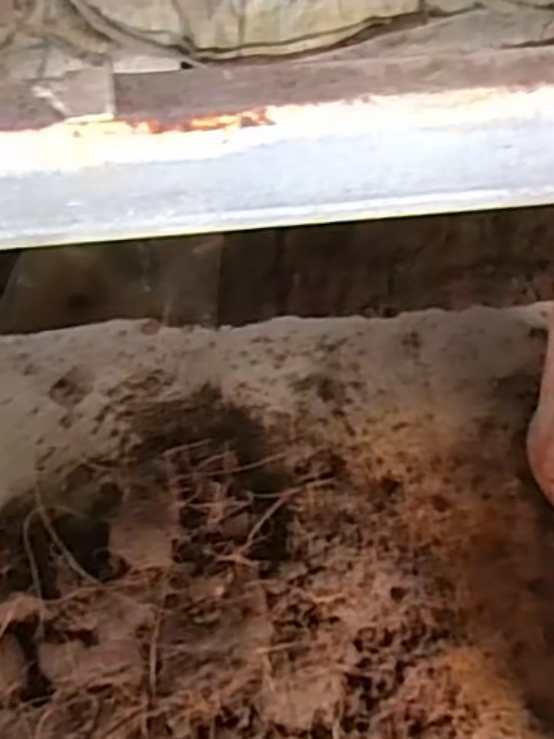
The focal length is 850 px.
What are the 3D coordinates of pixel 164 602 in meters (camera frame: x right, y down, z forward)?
(-0.057, 0.115, 0.440)

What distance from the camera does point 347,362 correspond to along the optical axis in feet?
1.93

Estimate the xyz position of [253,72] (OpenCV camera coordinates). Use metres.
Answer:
(-0.010, -0.135, 0.375)

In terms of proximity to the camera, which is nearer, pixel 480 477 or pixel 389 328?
pixel 480 477

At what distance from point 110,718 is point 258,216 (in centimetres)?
24.7

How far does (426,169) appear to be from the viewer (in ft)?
1.33

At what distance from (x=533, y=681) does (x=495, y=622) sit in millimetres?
34

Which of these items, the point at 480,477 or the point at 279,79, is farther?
the point at 480,477

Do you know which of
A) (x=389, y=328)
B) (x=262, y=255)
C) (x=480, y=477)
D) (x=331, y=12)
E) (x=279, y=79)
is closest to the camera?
(x=279, y=79)

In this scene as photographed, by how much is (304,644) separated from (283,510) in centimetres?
6.9

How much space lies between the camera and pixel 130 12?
79.5cm

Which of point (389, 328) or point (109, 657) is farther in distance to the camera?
point (389, 328)

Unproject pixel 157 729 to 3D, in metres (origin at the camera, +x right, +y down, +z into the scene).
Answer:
(-0.056, 0.166, 0.419)

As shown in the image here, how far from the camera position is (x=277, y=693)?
1.411ft

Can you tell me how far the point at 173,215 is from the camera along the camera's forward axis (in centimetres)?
40.3

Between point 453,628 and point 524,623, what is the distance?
4.0cm

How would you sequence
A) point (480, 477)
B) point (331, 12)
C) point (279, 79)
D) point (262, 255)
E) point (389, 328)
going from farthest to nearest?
point (262, 255) > point (331, 12) > point (389, 328) > point (480, 477) > point (279, 79)

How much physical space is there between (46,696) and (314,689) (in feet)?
0.42

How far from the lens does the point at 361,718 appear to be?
445 mm

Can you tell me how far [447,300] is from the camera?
1057mm

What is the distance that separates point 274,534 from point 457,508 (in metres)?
0.12

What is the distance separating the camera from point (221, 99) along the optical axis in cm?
36.2

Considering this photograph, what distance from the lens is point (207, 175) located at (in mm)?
389
